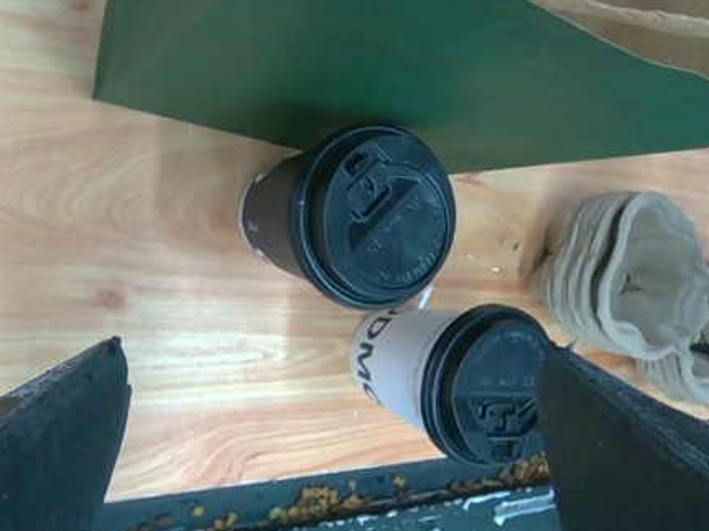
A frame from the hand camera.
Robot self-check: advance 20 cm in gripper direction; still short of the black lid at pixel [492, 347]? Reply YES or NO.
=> NO
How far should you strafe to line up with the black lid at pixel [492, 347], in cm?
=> It comes to 8.2 cm right.
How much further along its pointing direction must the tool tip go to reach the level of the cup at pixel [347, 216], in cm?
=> Around 14.6 cm forward.
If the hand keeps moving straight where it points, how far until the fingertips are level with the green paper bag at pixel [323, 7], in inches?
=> Around 4.1 in to go.
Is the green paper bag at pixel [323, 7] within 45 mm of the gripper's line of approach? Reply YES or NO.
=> YES
